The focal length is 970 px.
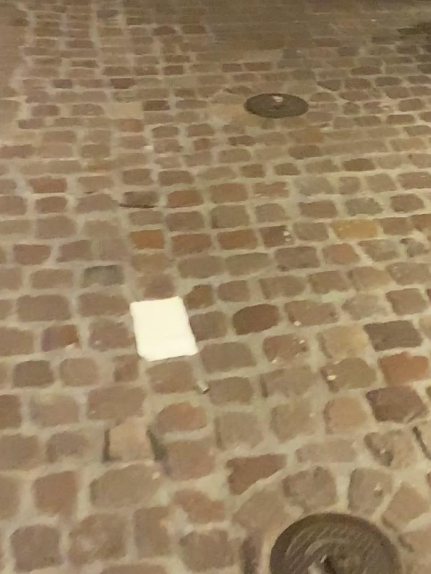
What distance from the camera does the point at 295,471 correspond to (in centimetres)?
172

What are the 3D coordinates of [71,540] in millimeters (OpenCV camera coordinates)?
(-227, 398, 1589)

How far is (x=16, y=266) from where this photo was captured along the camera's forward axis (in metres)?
2.25

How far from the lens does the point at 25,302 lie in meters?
2.13

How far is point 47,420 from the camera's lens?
71.5 inches

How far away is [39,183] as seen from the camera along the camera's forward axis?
2591mm

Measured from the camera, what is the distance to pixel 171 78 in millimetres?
3261

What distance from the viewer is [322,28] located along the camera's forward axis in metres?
3.72

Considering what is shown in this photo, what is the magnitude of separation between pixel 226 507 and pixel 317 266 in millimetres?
762

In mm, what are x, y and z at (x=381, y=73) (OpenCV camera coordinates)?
(577, -740, 3298)

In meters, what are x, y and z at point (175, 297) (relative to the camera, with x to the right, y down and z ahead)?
(-0.09, 0.02, 2.16)

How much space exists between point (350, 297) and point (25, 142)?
1158 mm

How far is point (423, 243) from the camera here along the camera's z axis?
234 centimetres

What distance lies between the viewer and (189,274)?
2.23 metres
